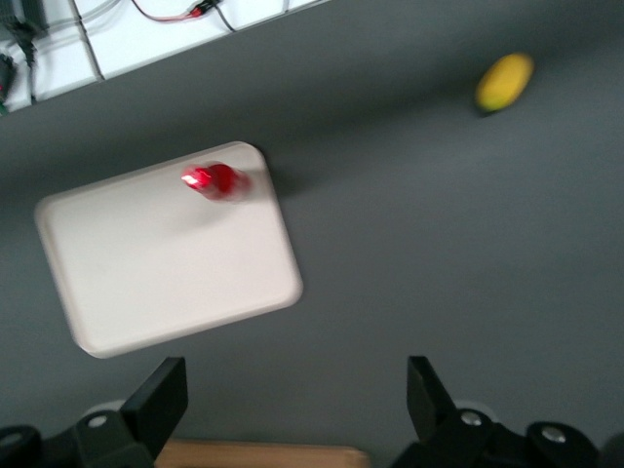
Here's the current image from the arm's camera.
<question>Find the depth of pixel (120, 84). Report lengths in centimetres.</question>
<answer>58.8</answer>
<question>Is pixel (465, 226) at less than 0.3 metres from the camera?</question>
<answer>no</answer>
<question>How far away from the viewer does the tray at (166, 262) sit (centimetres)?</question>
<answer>60.6</answer>
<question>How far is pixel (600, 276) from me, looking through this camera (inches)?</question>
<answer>24.1</answer>
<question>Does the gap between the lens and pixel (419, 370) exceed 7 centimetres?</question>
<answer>yes</answer>
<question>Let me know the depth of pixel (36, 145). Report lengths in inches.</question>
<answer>23.3</answer>
